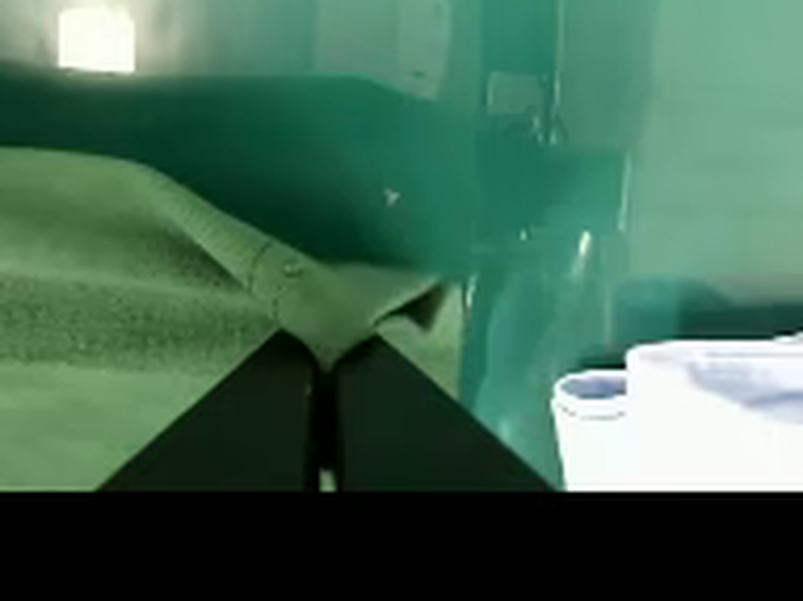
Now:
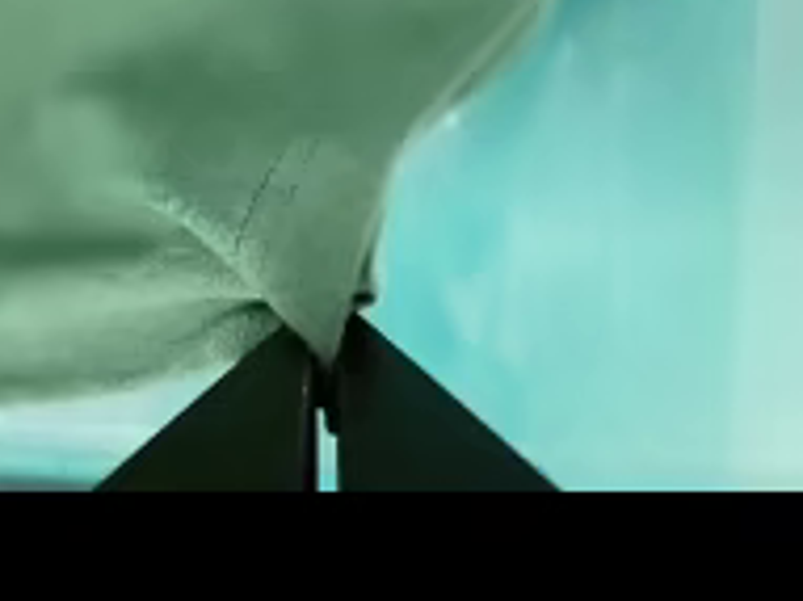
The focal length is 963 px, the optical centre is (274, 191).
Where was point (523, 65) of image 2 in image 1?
out of view
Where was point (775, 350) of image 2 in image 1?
out of view
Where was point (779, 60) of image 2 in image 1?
out of view
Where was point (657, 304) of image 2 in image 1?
out of view
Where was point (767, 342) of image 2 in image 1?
out of view
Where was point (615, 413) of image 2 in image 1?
out of view
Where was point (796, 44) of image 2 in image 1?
out of view
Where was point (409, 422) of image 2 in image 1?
on the gripper
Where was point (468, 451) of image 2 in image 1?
on the gripper
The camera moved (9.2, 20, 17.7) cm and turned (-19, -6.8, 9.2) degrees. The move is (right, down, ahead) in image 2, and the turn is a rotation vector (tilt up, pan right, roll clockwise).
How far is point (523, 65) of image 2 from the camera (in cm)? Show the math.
Match in image 1: out of view, so can't triangulate
Estimated depth ≈ 23.6 cm
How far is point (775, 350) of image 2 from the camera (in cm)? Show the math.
Match in image 1: out of view, so can't triangulate
Estimated depth ≈ 26.1 cm
